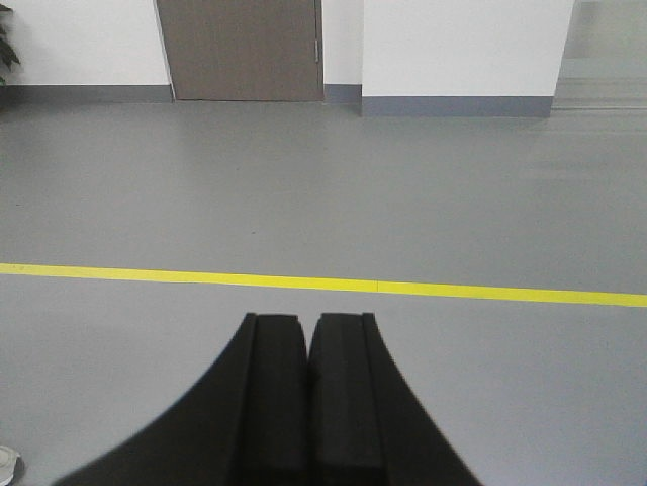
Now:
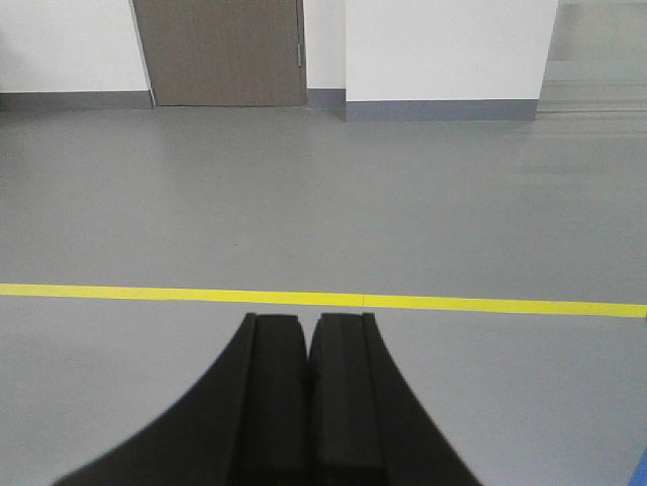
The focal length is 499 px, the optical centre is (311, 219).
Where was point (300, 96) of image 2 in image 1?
[317, 92]
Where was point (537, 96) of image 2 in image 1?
[552, 93]
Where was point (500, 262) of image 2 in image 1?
[512, 253]
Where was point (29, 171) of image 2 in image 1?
[55, 160]
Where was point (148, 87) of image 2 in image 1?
[168, 82]
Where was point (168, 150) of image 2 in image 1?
[188, 142]
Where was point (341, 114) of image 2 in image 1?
[357, 109]
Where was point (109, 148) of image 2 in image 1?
[131, 139]
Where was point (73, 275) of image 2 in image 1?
[98, 258]
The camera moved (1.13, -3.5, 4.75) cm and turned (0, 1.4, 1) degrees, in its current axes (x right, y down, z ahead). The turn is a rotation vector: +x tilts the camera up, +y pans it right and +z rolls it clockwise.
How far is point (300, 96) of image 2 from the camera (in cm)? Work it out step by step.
Same point in image 1: (317, 92)
Lens distortion: small
Corrected for the turn = (317, 92) rotated by (0, -1.4, -1) degrees = (303, 92)
Shift in y = 92 - 96 = -4 px, too small to triangulate
Estimated depth ≈ 283.4 cm
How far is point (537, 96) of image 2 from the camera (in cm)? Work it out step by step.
Same point in image 1: (552, 93)
Lens distortion: small
Corrected for the turn = (552, 93) rotated by (0, -1.4, -1) degrees = (535, 90)
Shift in y = 90 - 96 = -6 px, too small to triangulate
Estimated depth ≈ 247.4 cm
